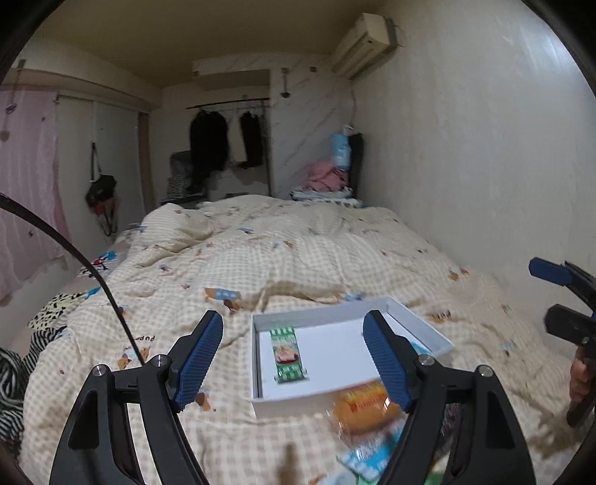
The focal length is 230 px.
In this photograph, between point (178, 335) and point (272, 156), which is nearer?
point (178, 335)

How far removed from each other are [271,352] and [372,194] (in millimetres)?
1444

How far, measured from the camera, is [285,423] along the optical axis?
0.201 m

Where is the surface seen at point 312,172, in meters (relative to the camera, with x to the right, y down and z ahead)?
(0.156, -0.618, 1.640)

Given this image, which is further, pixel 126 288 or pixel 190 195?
pixel 190 195

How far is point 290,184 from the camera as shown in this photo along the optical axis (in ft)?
7.090

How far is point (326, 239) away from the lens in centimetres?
57.8

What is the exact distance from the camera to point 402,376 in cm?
6.8

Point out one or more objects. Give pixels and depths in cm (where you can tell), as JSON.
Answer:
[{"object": "white shallow box", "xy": [261, 405], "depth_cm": 20.0}, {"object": "wall", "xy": [466, 168], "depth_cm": 62.0}, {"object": "green snack packet", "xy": [285, 354], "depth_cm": 30.9}, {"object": "black cable", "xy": [105, 287]}, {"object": "cream checked quilt", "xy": [298, 261], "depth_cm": 48.8}]

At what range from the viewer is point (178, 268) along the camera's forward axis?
0.639 metres

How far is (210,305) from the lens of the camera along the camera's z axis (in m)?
0.393

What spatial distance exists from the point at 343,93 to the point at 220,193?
1.792 metres

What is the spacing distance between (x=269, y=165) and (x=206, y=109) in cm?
101.5

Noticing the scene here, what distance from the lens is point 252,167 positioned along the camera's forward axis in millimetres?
2264

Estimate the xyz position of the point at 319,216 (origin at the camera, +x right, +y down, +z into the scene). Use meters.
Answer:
(0.120, -0.170, 1.001)

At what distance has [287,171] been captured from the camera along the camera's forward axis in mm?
2104

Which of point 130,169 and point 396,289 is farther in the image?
point 130,169

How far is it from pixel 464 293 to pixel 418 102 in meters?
0.895
